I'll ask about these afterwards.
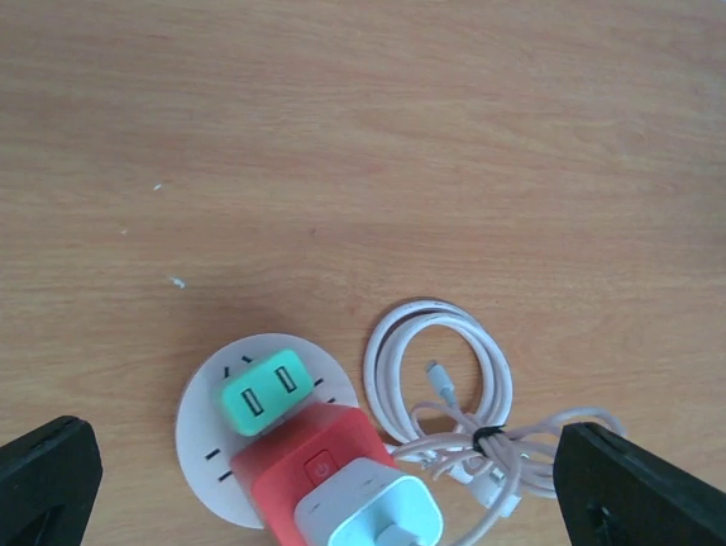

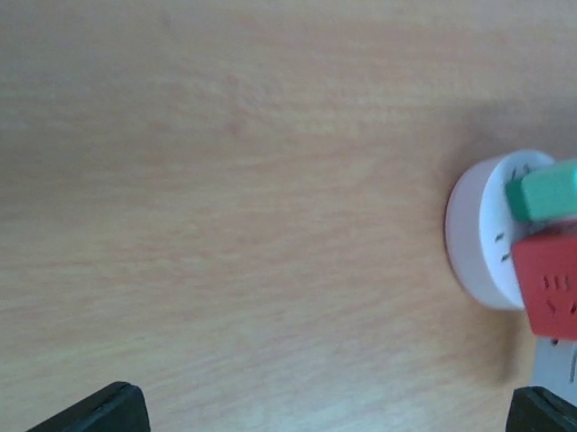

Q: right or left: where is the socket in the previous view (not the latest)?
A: left
